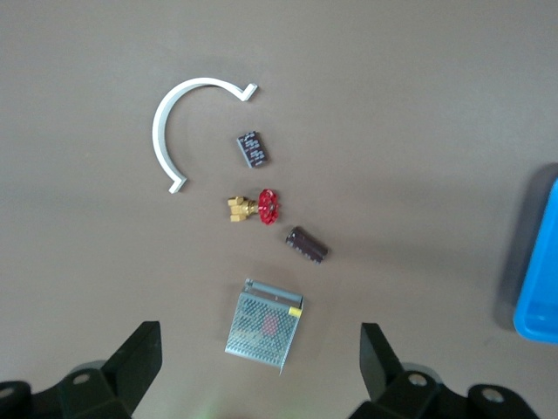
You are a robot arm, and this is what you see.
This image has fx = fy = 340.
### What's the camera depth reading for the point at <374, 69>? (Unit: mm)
approx. 463 mm

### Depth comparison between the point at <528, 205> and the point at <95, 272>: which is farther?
the point at <95, 272>

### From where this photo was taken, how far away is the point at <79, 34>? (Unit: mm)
approx. 489 mm

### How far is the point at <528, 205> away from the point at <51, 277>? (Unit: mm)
approx. 781 mm

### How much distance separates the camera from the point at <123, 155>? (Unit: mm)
approx. 526 mm

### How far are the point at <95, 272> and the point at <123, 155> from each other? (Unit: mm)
approx. 213 mm

